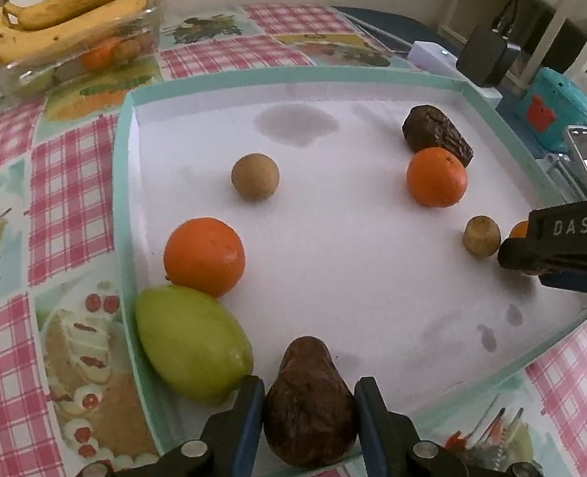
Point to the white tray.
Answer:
(124,219)

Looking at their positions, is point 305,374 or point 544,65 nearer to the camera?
point 305,374

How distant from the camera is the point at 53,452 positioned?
3.97 inches

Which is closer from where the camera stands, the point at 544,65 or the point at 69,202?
the point at 69,202

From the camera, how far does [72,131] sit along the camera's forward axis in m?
0.205

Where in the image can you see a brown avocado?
(311, 419)

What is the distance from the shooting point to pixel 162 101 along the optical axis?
204mm

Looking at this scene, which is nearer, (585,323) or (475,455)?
(475,455)

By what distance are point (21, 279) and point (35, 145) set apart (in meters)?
0.116

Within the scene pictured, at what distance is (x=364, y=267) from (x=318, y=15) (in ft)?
1.291

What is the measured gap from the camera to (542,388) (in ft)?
0.477

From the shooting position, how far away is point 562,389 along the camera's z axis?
0.145 metres

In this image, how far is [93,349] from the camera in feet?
0.434

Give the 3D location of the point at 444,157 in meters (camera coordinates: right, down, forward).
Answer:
(0.088, -0.051, 0.182)

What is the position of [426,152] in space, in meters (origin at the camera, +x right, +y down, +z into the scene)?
(0.078, -0.054, 0.186)

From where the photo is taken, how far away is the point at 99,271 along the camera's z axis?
0.154 metres

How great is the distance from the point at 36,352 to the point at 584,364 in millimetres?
338

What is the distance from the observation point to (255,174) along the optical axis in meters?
0.168

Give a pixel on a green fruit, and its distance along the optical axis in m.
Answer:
(189, 342), 0.106 m

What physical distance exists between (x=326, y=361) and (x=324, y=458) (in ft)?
0.116
